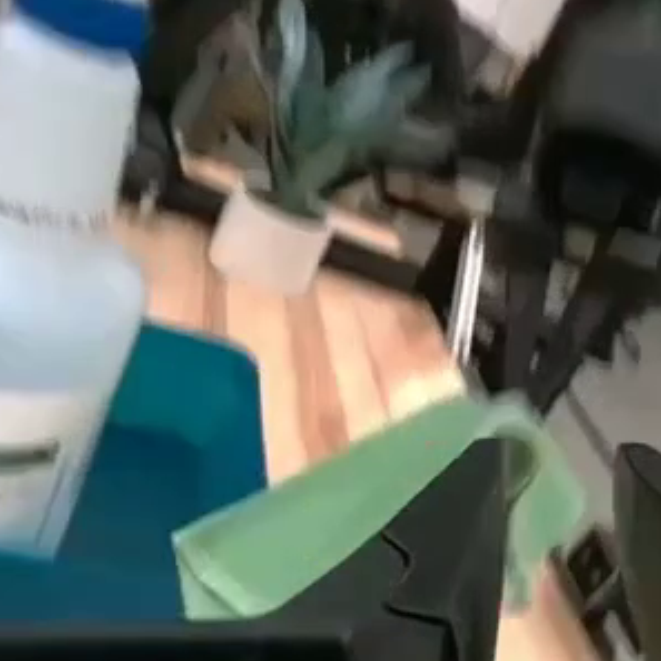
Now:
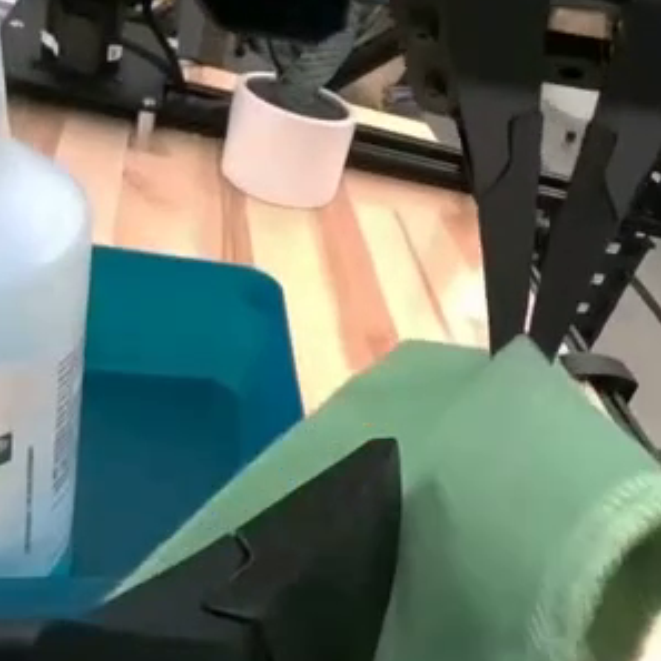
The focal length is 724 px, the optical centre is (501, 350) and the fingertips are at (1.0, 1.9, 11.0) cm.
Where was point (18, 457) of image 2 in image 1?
[57, 466]
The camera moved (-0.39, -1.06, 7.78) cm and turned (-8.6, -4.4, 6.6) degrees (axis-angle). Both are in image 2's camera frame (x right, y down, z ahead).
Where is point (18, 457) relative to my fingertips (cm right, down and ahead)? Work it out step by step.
In image 1: (57, 466)
Lens distortion: small
Without the rotation = (57, 466) rotated by (8.6, 4.4, -6.6) degrees = (146, 398)
Shift in x = 146 - 18 = 128 px
Pixels from centre = 146 - 501 = -355 px
Depth = (focal length × move right - pixels from centre × move ahead) / shift = (724 × (-0.39) - (-355) × 7.78) / 128 = (-282.36 - (-2761.9)) / 128 = 2479.54 / 128 = 19.4 cm
Right of the camera ≈ -13.1 cm
Down from the camera ≈ 2.9 cm
From the fingertips = (right, down, depth) - fingertips = (-13.1, 2.9, 19.4) - (1.0, 1.9, 11.0) = (-14.1, 1.0, 8.4) cm
If I closed now, would that point be between the fingertips? no
